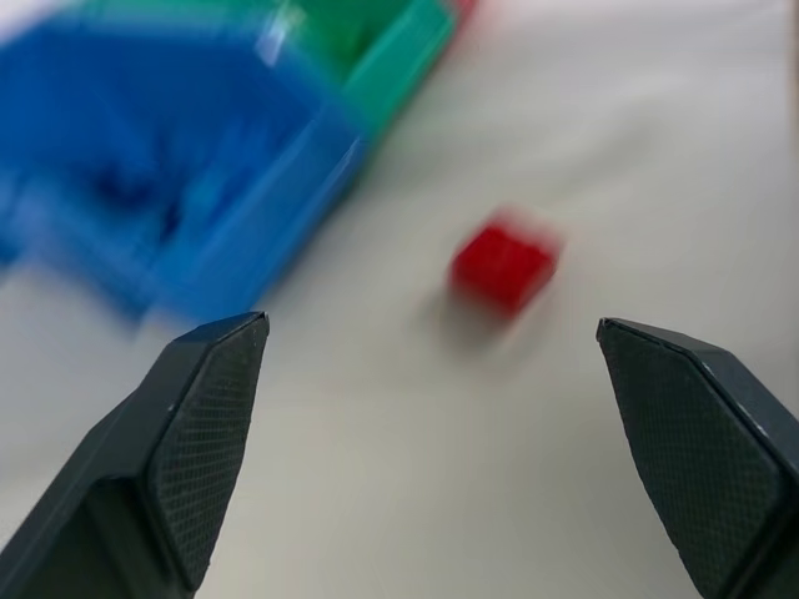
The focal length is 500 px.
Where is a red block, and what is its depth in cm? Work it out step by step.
Position in the image: (506, 262)
Endpoints: (467, 243), (546, 284)
Size in the image = √((546 - 467)² + (284 - 243)²) = 89 px
Real size ≈ 3.5 cm
Distance from the camera = focal length · real size / size in the image = 500 · 3.5 / 89 = 19.7 cm
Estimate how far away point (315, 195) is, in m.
0.218
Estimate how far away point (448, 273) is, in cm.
22.0
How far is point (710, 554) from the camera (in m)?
0.067
